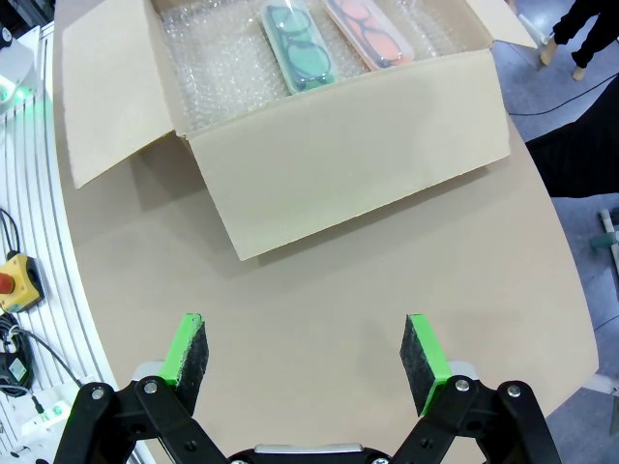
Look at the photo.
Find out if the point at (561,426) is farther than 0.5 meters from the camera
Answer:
yes
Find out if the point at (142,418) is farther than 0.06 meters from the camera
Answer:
yes
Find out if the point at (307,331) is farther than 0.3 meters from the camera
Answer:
yes
